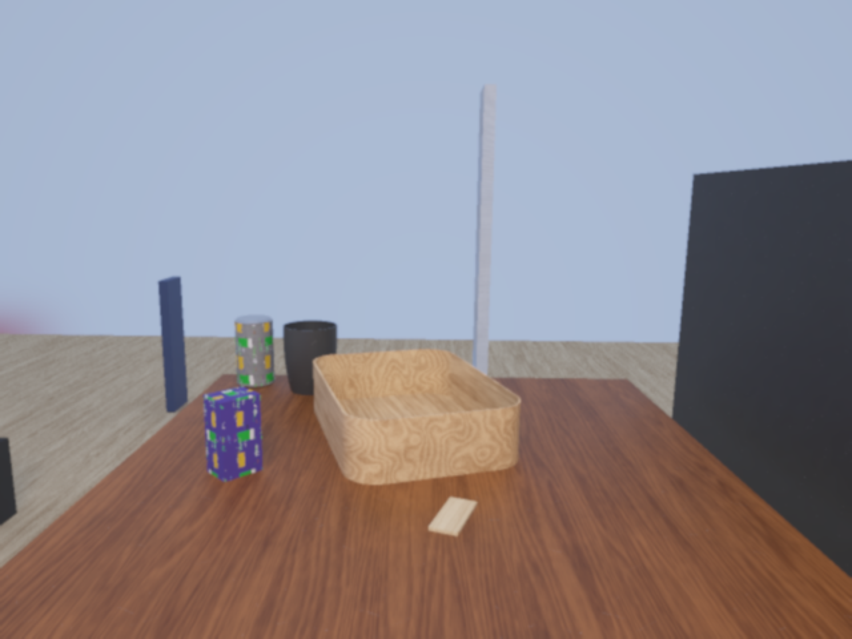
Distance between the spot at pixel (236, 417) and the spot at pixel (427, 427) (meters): 0.227
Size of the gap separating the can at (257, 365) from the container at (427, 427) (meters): 0.143
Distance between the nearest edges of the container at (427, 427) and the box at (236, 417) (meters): 0.093
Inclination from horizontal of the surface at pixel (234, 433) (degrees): 90
